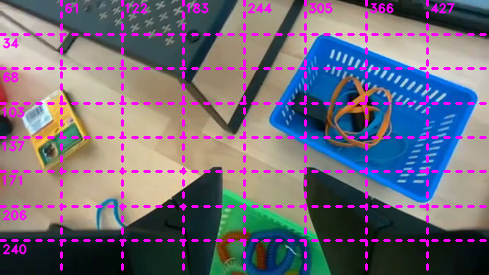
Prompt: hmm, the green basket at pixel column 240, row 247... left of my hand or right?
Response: Hmm, left.

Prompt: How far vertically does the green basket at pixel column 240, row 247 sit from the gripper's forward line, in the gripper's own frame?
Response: Looks like 5.9 inches down.

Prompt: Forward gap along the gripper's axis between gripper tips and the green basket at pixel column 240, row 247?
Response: 4.4 inches in the pointing direction.

